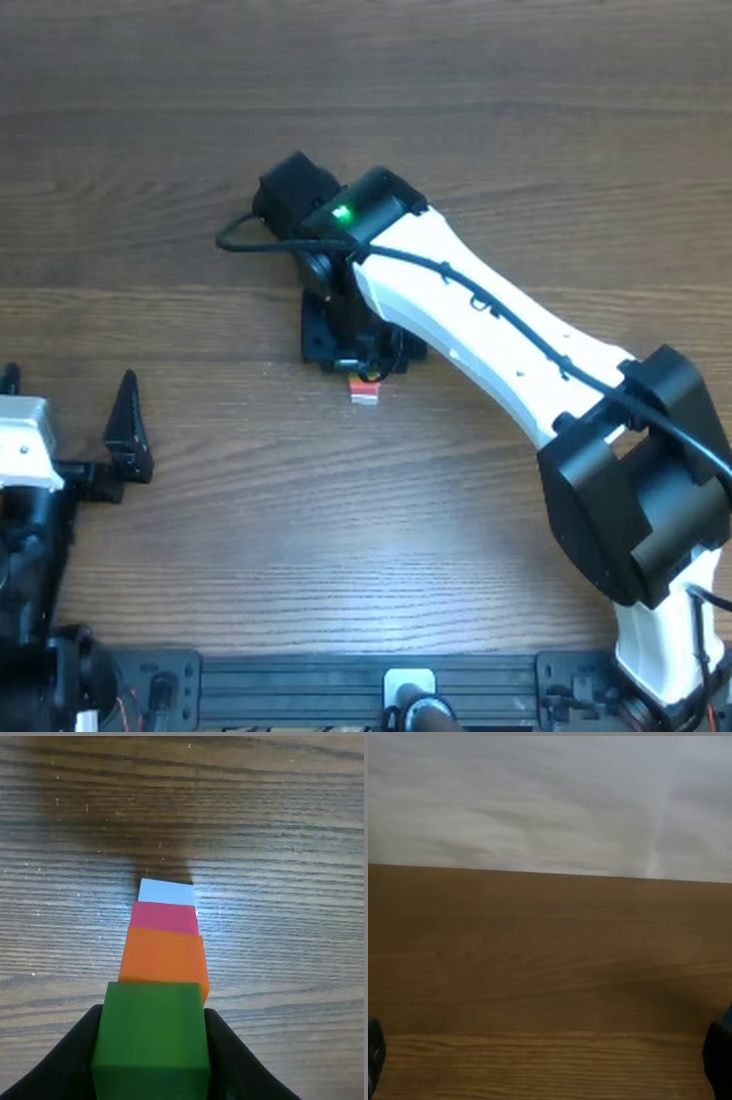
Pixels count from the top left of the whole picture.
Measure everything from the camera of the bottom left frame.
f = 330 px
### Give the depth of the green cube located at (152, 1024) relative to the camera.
Looks like 80 mm.

